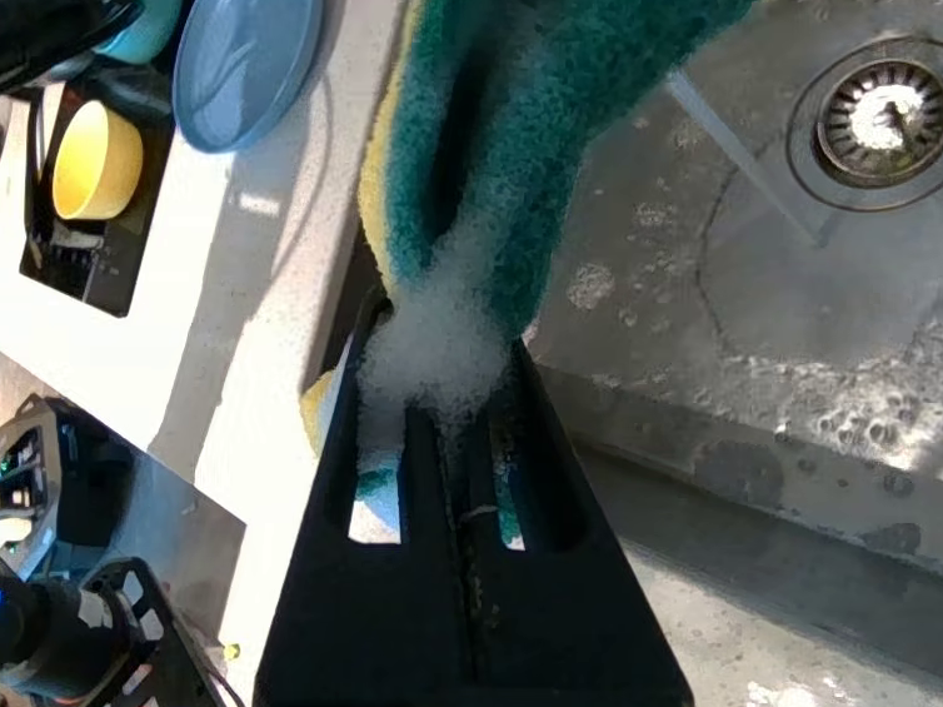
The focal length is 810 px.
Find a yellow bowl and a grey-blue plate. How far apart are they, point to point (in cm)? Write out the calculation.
Yellow bowl: at (93, 178), depth ~ 82.9 cm
Grey-blue plate: at (248, 43), depth ~ 72.2 cm
Difference in the image plane ~ 19.9 cm
Depth difference = 82.9 - 72.2 = 10.7 cm
Straight-line distance = sqrt(difference in the image plane**2 + depth difference**2) = sqrt(19.9**2 + 10.7**2) = 22.6 cm
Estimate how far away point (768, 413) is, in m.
0.550
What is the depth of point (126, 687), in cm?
68.2
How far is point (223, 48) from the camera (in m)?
0.747
